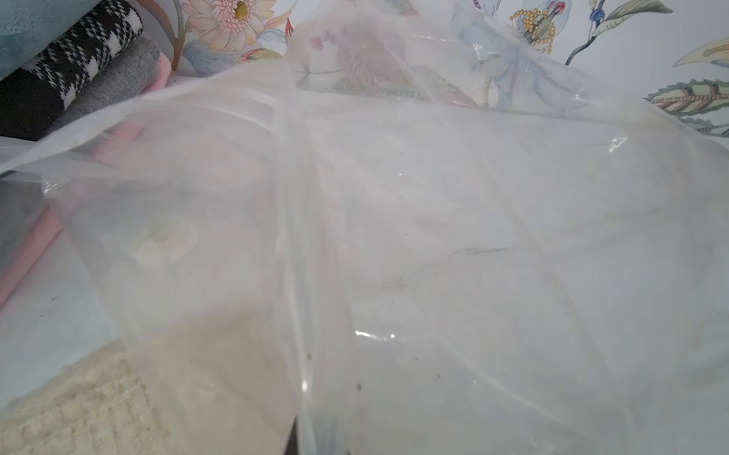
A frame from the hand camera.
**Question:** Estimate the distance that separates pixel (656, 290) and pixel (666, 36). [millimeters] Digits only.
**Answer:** 299

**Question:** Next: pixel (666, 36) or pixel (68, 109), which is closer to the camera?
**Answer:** pixel (68, 109)

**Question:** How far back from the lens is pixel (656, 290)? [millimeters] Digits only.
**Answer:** 302

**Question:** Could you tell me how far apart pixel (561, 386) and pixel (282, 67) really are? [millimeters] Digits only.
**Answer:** 413

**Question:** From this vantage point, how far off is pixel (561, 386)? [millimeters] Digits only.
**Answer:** 244

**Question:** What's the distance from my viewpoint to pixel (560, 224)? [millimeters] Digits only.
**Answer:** 340

